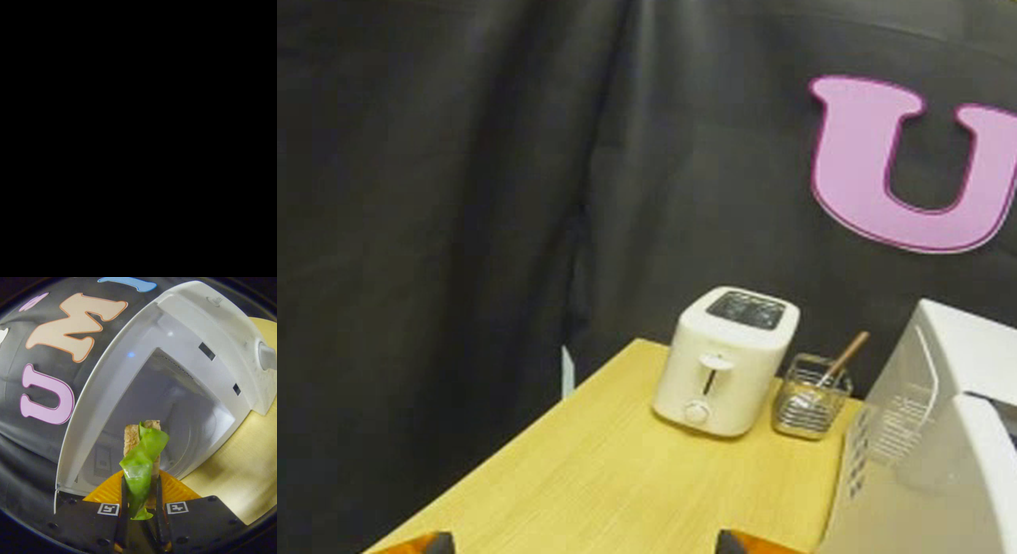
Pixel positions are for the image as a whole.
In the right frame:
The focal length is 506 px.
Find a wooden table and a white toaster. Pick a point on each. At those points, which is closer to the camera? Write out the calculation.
Wooden table: pixel (592, 518), depth ≈ 45.6 cm
White toaster: pixel (723, 356), depth ≈ 53.7 cm
Depths: 45.6 < 53.7
Closer to the camera: wooden table
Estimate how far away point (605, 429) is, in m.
0.598
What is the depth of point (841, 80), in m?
0.553
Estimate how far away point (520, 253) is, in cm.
73.7
